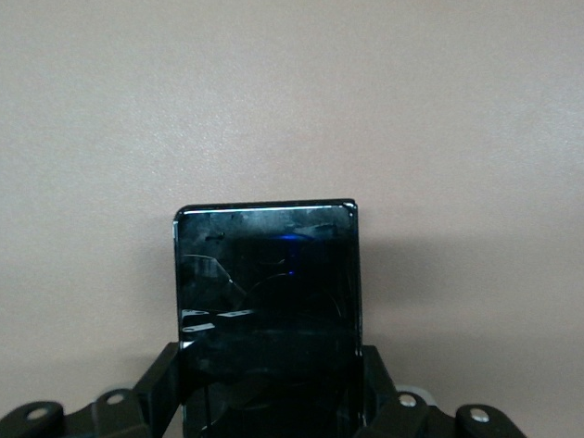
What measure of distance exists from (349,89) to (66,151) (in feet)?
0.428

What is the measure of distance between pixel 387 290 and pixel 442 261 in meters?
0.030

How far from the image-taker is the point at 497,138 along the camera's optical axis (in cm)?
16.9

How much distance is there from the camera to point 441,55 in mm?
166

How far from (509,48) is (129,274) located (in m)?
0.206

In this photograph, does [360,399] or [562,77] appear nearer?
[360,399]

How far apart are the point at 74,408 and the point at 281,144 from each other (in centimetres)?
15.6

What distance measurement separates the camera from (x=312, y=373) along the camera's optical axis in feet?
0.435

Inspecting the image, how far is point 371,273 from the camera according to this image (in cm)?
16.9

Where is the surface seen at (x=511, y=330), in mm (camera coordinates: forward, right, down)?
(175, 109, 55)

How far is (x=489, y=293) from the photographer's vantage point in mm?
173

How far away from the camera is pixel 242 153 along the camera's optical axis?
16.4 cm

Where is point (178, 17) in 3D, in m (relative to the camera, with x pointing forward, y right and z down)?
(0.159, -0.050, -0.090)

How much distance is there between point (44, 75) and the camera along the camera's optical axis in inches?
6.20

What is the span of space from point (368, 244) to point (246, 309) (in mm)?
67

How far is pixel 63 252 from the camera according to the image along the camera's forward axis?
16.2 centimetres

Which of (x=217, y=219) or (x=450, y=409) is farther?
(x=450, y=409)

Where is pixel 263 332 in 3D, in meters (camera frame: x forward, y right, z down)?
(0.133, -0.010, 0.042)

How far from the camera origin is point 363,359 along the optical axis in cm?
13.8

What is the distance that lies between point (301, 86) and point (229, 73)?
33 mm

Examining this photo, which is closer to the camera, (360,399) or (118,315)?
(360,399)
